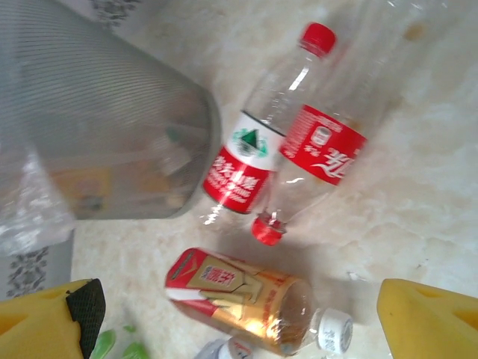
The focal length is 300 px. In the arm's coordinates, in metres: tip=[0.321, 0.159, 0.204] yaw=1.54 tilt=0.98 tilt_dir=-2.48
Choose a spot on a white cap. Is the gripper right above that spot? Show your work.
White cap: pixel (336, 325)
Going straight down, the gripper lands at: (406, 269)
Offset right in the picture ≈ -0.042 m
Offset up in the picture ≈ -0.040 m
Picture right, in the arm's axes = (cos(yaw), sin(yaw)) = (cos(1.54), sin(1.54)) = (0.031, 1.000)
Picture up, in the arm's axes = (-sin(yaw), cos(yaw)) = (-1.000, 0.031)
Move = offset right × picture right + offset up × picture up = -0.042 × (0.031, 1.000) + (-0.040) × (-1.000, 0.031) = (0.039, -0.043) m
Target = tip + move = (0.321, 0.159) + (0.039, -0.043) = (0.360, 0.116) m
Distance to move = √(0.039² + (-0.043)²) = 0.058 m
Lined up (within 0.02 m)? 0.058 ≥ 0.02, so no
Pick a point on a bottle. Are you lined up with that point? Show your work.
Bottle: pixel (259, 304)
Going straight down, the gripper lands at: (406, 269)
Offset right in the picture ≈ -0.096 m
Offset up in the picture ≈ -0.028 m
Picture right, in the arm's axes = (cos(yaw), sin(yaw)) = (cos(1.54), sin(1.54)) = (0.031, 1.000)
Picture up, in the arm's axes = (-sin(yaw), cos(yaw)) = (-1.000, 0.031)
Move = offset right × picture right + offset up × picture up = -0.096 × (0.031, 1.000) + (-0.028) × (-1.000, 0.031) = (0.025, -0.097) m
Target = tip + move = (0.321, 0.159) + (0.025, -0.097) = (0.346, 0.062) m
Distance to move = √(0.025² + (-0.097)²) = 0.100 m
Lined up (within 0.02 m)? 0.100 ≥ 0.02, so no
